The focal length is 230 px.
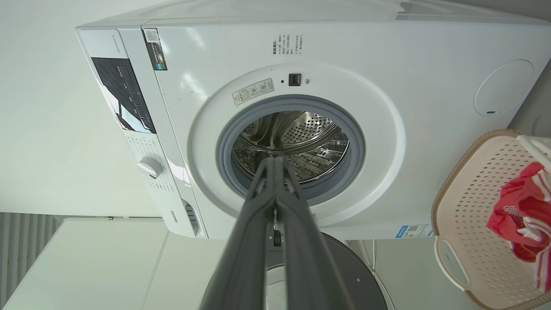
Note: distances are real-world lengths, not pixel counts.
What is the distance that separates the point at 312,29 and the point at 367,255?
4.380 feet

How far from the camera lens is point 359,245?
1449 mm

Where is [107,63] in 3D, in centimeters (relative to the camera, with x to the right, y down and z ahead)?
(-29.5, -16.0, 38.5)

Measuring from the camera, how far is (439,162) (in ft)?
1.72

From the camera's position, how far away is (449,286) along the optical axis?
689 millimetres

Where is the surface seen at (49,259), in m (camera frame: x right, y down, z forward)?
(-1.444, 0.667, 1.380)

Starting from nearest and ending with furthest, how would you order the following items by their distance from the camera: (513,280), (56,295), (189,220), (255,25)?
1. (255,25)
2. (513,280)
3. (189,220)
4. (56,295)

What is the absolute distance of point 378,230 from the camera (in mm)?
695

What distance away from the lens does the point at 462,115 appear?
44.9 cm

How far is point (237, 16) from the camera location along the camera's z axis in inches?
15.11

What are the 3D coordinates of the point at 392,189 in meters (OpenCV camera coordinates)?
(0.294, 0.086, 0.578)

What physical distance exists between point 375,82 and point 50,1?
1.12m

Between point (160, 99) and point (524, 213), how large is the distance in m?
0.63

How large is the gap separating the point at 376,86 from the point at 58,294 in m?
1.92

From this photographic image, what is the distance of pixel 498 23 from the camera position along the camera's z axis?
348 mm

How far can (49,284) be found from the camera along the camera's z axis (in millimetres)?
1288

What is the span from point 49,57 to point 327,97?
113.0 cm

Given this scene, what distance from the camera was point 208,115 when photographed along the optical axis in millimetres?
453

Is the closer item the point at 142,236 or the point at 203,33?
the point at 203,33

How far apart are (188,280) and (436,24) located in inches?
59.17

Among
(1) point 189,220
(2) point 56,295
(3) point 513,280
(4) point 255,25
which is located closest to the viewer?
(4) point 255,25

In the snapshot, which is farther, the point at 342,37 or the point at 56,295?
the point at 56,295
